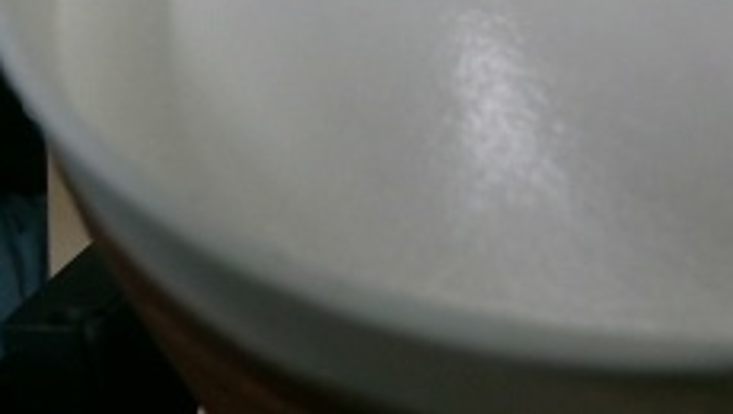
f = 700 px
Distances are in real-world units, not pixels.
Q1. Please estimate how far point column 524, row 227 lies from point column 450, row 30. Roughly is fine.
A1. approx. 3 centimeters

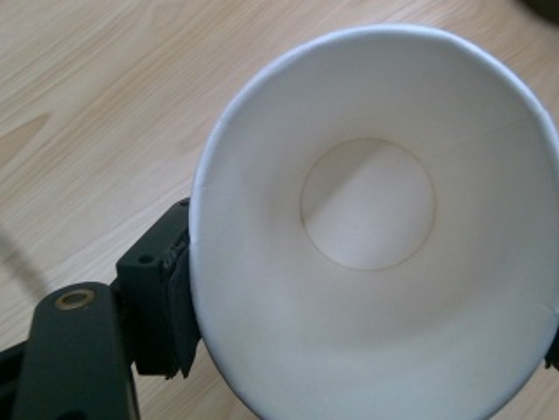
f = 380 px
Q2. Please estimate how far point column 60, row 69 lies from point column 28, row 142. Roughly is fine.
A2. approx. 4 centimeters

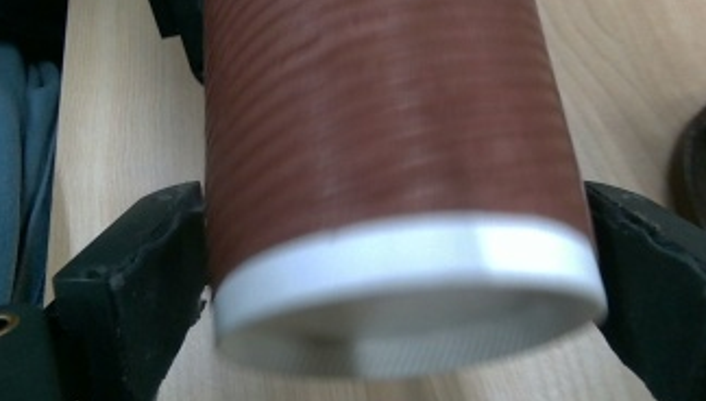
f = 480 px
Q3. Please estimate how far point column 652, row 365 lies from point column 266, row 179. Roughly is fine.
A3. approx. 7 centimeters

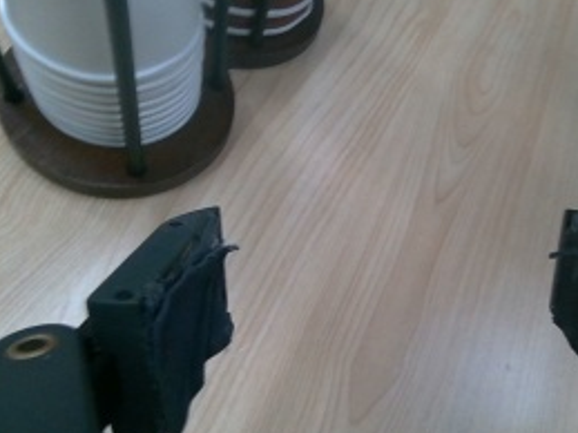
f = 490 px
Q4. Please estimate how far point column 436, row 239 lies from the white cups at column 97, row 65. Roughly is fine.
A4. approx. 18 centimeters

